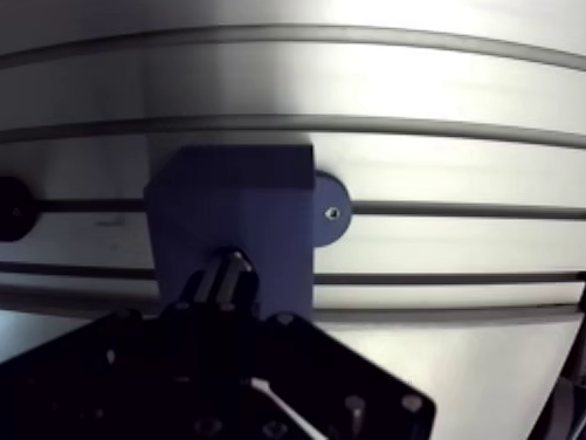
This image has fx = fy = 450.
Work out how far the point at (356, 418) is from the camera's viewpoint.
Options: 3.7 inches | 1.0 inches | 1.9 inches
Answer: 3.7 inches
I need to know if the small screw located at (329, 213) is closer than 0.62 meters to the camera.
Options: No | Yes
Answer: Yes
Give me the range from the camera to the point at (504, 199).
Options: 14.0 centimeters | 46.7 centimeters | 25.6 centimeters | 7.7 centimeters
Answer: 25.6 centimeters
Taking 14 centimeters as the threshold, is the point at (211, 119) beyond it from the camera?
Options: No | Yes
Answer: Yes
